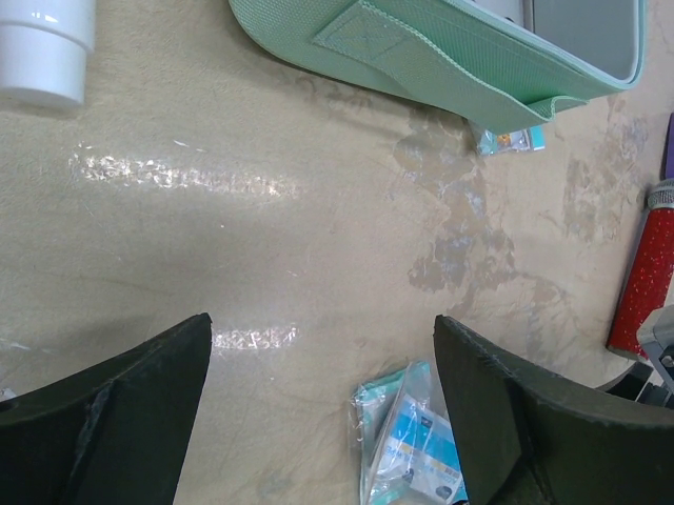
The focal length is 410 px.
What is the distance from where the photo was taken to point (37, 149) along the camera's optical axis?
0.160m

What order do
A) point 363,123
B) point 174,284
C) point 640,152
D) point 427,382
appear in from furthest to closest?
point 640,152
point 427,382
point 363,123
point 174,284

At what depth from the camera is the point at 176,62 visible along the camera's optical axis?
18.8 cm

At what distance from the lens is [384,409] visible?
10.51 inches

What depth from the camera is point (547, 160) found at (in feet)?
1.238

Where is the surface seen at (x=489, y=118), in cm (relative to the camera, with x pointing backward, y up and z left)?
(-23.7, 8.0, -8.4)

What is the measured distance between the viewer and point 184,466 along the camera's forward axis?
0.199 metres

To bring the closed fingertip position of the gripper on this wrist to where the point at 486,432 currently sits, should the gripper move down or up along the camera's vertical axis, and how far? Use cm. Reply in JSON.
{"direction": "down", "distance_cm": 1.8}

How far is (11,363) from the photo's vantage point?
0.158m

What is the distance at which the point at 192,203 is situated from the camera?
0.641 ft

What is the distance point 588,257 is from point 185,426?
443 millimetres

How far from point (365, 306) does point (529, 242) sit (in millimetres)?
191

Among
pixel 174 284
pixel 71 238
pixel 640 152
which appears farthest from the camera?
pixel 640 152

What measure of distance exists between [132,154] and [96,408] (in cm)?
13.4

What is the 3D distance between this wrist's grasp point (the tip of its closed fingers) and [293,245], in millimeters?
88

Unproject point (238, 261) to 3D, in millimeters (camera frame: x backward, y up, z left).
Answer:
(-210, -3, 54)

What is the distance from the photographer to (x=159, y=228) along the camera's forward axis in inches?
7.37

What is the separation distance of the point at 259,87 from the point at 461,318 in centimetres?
21.8

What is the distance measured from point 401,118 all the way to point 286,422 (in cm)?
20.2

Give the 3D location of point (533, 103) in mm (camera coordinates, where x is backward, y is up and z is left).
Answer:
(-243, 91, -113)

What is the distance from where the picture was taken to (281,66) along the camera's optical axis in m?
0.219

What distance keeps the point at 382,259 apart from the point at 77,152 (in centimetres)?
17.4

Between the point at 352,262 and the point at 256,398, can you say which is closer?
the point at 256,398

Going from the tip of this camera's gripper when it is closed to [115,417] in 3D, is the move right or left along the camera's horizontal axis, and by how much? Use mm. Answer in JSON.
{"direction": "left", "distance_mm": 39}

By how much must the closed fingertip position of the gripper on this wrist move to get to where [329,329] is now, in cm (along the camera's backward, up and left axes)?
(-9.7, -2.0, 0.1)

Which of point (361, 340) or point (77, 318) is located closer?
point (77, 318)
